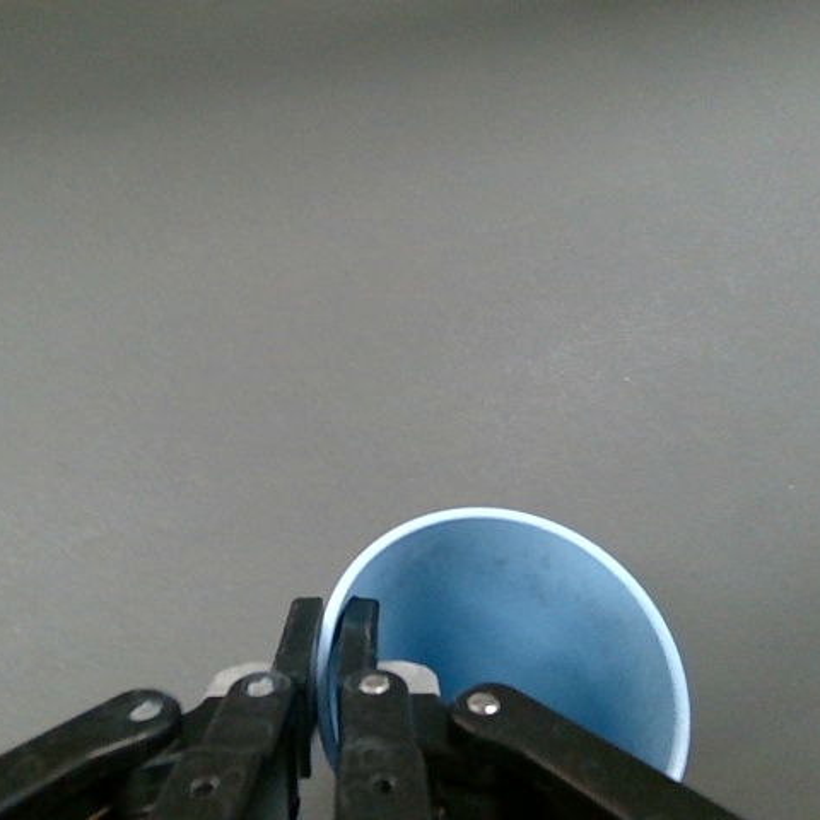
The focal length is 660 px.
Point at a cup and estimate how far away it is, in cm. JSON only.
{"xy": [496, 597], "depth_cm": 18.5}
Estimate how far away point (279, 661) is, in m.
0.134
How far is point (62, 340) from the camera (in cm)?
28.4
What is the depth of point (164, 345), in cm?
28.7
